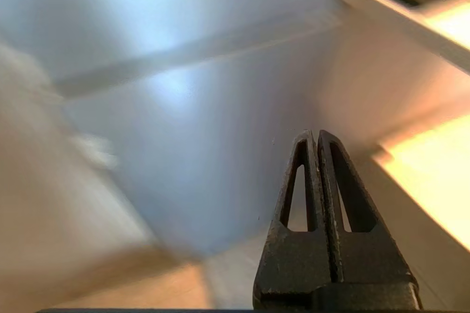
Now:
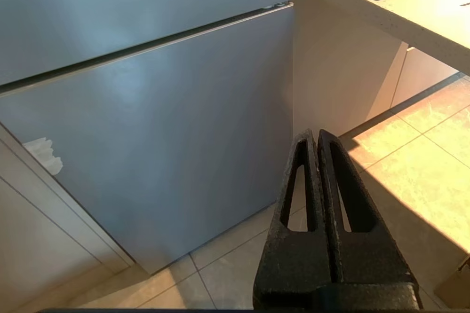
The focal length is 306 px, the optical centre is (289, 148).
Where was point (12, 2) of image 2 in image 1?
[84, 19]
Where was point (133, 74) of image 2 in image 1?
[179, 82]
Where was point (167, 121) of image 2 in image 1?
[206, 125]
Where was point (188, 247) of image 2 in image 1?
[217, 243]
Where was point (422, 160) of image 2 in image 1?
[452, 170]
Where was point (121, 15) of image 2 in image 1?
[172, 28]
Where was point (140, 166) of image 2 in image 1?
[179, 165]
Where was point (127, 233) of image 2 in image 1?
[163, 227]
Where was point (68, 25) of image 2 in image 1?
[127, 37]
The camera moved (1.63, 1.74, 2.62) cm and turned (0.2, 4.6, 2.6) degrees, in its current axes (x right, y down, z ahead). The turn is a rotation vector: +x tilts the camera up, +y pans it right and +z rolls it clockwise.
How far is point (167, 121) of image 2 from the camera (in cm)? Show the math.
In image 1: (206, 125)
Lens distortion: small
With the camera's turn undone = (206, 125) rotated by (-0.2, -4.6, -2.6) degrees = (178, 130)
Parallax in x = 178 - 167 = 11 px
Pixels from centre = 178 - 289 = -111 px
Depth = (focal length · move right - pixels from centre · move ahead) / parallax = (306 · 1.63 - (-111) · 2.62) / 11 = (498.78 - (-290.82)) / 11 = 789.6 / 11 = 71.8 cm
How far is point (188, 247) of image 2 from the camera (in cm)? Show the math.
In image 1: (217, 243)
Lens distortion: small
With the camera's turn undone = (217, 243) rotated by (-0.2, -4.6, -2.6) degrees = (195, 250)
Parallax in x = 195 - 188 = 7 px, too small to triangulate
Estimated depth ≈ 107.5 cm
